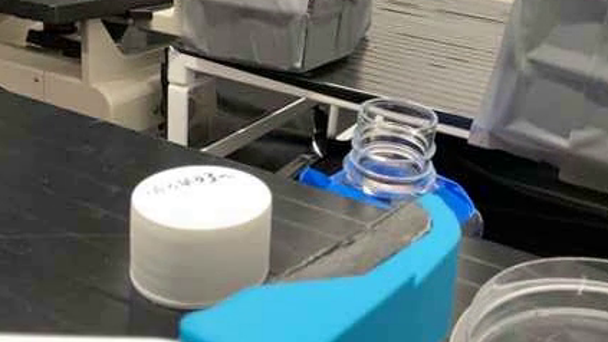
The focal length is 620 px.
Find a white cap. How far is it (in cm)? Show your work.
Position in the image: (199, 217)
Edge pixels: (131, 237), (269, 237)
Size in the image = 269 - 131 = 138 px
Physical size ~ 3.6 cm
Distance = focal length * physical size / size in the image = 620 * 3.6 / 138 = 16.2 cm
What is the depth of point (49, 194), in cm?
21.9
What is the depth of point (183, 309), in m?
0.17
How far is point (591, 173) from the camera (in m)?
0.30
